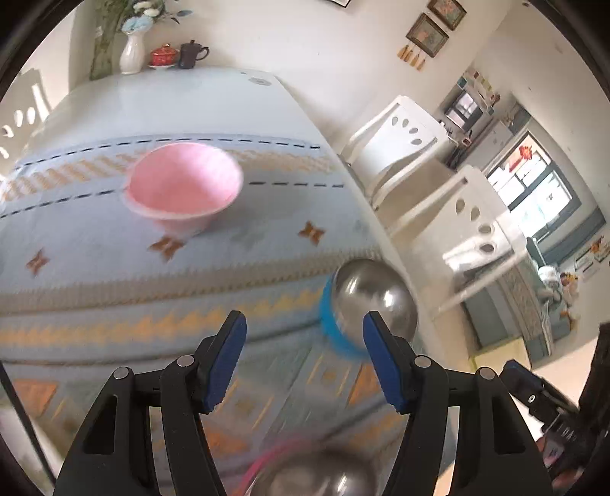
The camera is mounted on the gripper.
Pixel (363,174) is at a depth of 1080 millimeters.
The estimated depth of pixel (435,233) from the camera is 724 millimeters.
Pixel (487,320) is at a depth of 1407 millimeters.
The 3D distance between pixel (363,174) and pixel (370,76) comes to 531 millimeters.
